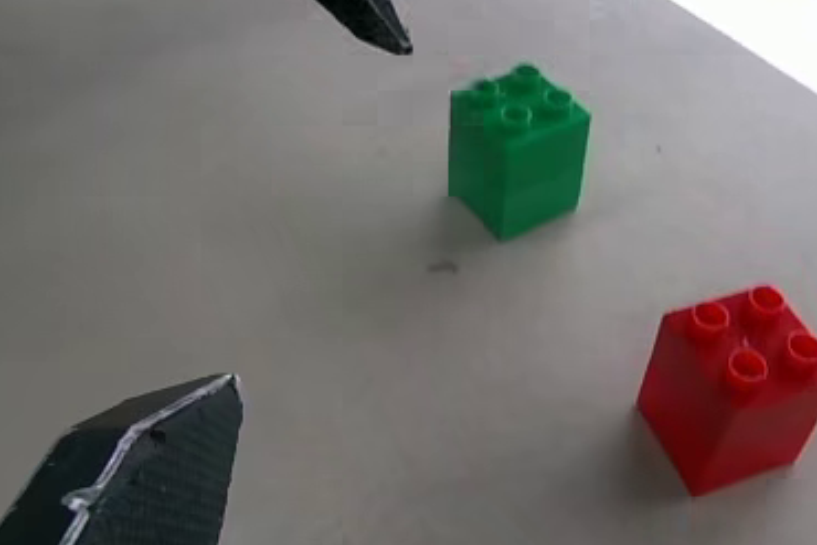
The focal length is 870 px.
The width of the green cube @ (520,131) is 1.6 in.
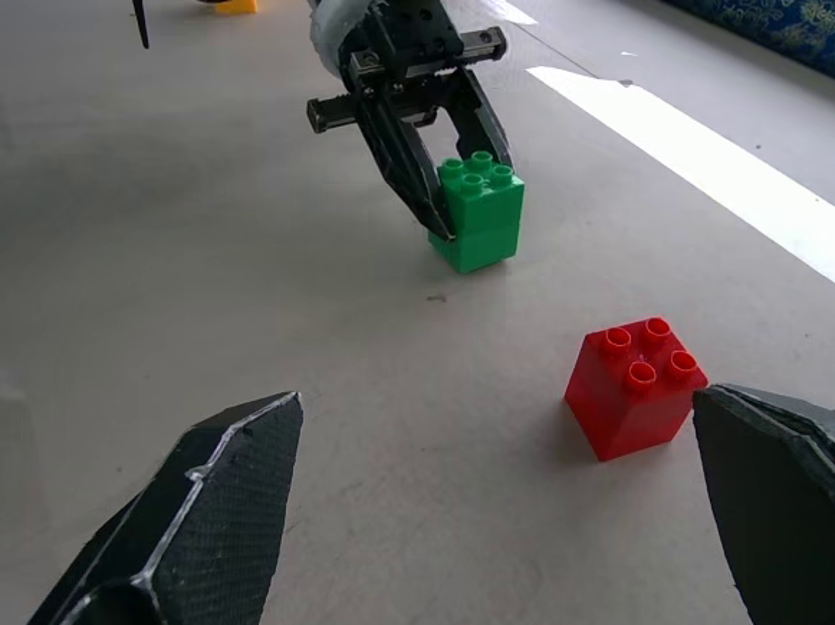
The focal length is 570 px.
The width of the red cube @ (634,381) is 1.8 in.
